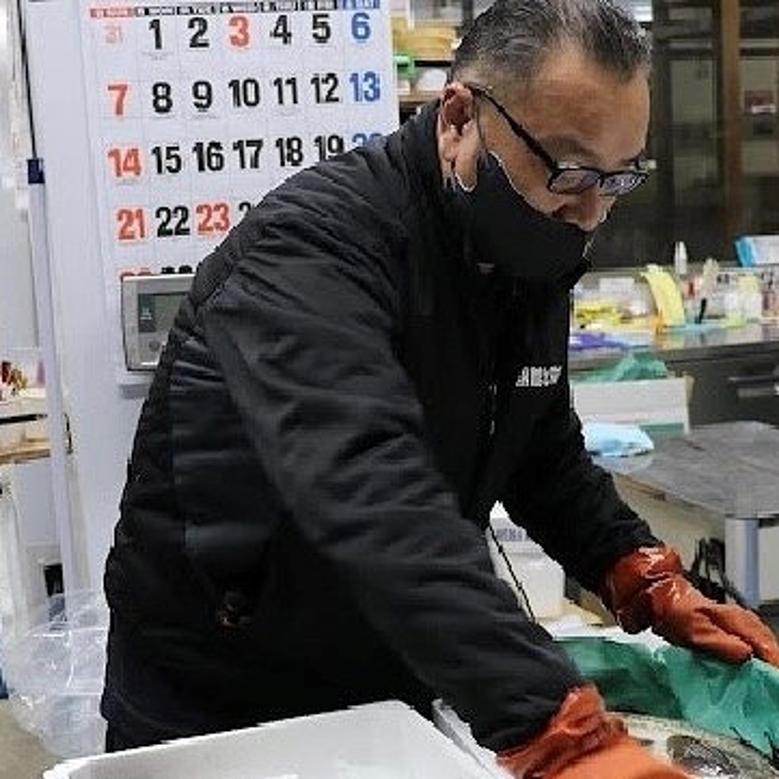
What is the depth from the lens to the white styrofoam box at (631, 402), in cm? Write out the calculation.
Edge pixels: (574, 402), (688, 402)
Physical size across the line of sight ≈ 30.7 cm
Size in pixels = 688 − 574 = 114 px
Focal length ≈ 1510 px
Depth = focal length × physical size / size in pixels = 1510 × 30.7 / 114 = 406.6 cm
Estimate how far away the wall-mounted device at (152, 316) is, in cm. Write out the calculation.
Edge pixels: (150, 274), (150, 371)
Physical size across the line of sight ≈ 16.9 cm
Size in pixels = 371 − 274 = 97 px
Depth = focal length × physical size / size in pixels = 1510 × 16.9 / 97 = 263.1 cm
